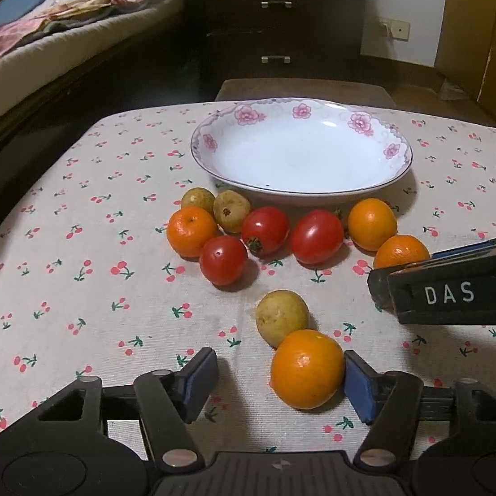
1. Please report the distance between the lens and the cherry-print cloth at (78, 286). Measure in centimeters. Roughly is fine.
That's 19 cm.
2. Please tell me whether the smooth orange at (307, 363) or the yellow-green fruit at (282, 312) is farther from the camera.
It's the yellow-green fruit.
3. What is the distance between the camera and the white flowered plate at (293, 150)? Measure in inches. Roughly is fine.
Its depth is about 12 in.
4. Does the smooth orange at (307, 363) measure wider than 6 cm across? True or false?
False.
